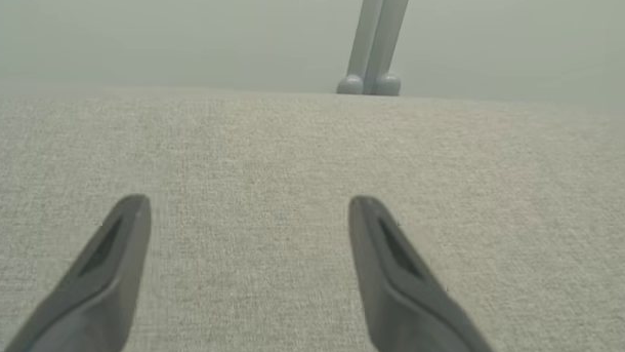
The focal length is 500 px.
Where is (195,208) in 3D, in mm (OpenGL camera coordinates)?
(-55, -16, -234)

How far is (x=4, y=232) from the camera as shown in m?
0.201

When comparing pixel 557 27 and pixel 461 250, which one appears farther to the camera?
pixel 557 27

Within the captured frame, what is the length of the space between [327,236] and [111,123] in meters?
0.145

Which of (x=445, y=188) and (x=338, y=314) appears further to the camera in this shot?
(x=445, y=188)

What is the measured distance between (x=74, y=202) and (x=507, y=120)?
0.292 metres

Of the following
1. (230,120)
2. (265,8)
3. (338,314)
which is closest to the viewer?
(338,314)

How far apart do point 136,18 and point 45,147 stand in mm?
382

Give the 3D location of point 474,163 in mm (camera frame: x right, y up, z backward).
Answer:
(93, 7, -310)

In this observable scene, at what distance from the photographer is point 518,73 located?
0.813 m

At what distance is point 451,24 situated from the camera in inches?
28.72

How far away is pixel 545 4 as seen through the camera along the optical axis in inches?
29.66

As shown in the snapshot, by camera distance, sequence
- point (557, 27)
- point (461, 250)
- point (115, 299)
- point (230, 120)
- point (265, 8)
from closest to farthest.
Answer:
point (115, 299)
point (461, 250)
point (230, 120)
point (265, 8)
point (557, 27)

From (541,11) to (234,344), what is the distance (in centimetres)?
73.2

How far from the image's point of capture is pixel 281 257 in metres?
0.220

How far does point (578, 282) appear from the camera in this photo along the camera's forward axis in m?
0.243

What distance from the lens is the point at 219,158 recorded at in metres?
0.272

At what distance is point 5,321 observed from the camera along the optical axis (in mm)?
168

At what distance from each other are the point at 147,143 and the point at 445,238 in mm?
163

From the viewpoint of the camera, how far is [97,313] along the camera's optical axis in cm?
7.6

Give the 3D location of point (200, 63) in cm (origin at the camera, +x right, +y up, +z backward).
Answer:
(-14.6, 14.7, -64.9)

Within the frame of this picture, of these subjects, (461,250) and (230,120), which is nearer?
(461,250)

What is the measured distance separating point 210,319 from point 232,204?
68 mm
